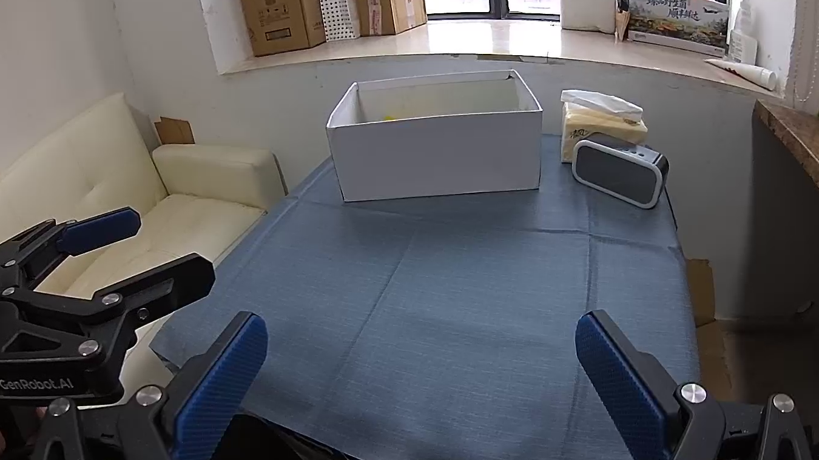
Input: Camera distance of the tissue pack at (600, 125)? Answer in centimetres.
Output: I'd estimate 50.3 centimetres.
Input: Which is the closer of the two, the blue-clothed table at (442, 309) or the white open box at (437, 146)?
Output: The blue-clothed table, by the look of it.
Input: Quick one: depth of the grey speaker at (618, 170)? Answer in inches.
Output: Close to 17.9 inches.
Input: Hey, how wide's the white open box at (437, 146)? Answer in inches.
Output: Looks like 11.0 inches.
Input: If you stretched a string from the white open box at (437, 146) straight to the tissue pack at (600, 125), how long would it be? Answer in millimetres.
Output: Roughly 252 millimetres in a straight line.
